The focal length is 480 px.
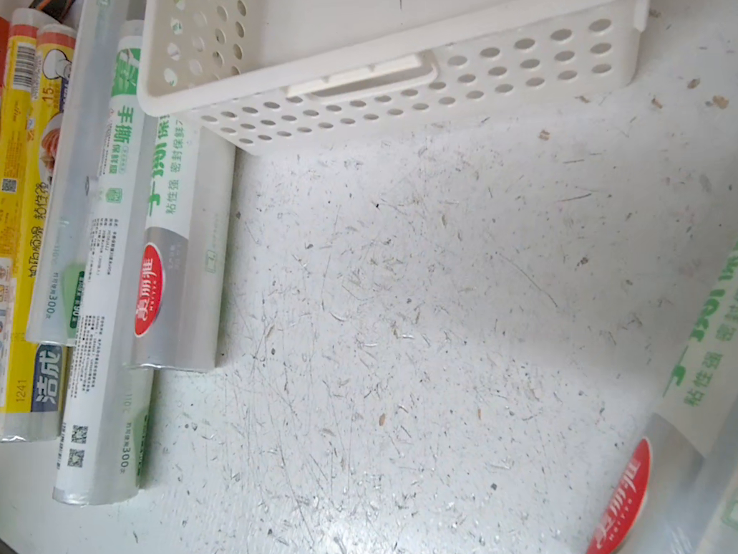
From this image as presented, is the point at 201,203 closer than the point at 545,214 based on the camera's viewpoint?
No

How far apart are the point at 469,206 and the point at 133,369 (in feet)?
0.74

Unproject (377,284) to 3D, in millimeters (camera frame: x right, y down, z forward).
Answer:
(5, 5, 275)

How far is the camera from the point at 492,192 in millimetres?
257

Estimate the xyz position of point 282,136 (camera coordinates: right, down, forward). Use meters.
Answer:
(-0.052, -0.078, 0.308)

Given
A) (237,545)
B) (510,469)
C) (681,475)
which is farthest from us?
(237,545)

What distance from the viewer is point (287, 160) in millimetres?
322

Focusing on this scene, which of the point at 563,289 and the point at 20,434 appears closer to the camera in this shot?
the point at 563,289

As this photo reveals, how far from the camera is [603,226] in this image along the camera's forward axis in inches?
9.00

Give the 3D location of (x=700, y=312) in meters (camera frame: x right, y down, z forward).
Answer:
(0.144, 0.015, 0.203)

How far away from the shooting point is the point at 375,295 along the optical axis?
0.27 meters

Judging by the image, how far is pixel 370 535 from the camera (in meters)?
0.25

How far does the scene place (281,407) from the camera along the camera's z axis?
285 millimetres

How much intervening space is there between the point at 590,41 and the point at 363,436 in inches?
7.97

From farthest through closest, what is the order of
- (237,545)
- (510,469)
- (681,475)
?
1. (237,545)
2. (510,469)
3. (681,475)

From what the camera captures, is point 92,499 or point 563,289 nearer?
point 563,289

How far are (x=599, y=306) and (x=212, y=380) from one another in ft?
0.77

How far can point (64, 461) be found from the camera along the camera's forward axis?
0.961 feet

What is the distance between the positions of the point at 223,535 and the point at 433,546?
0.14 meters

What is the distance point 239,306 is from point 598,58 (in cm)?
23.2

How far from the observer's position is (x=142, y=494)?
0.32 metres

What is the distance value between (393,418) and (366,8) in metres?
0.23

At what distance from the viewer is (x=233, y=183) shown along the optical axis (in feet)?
1.11
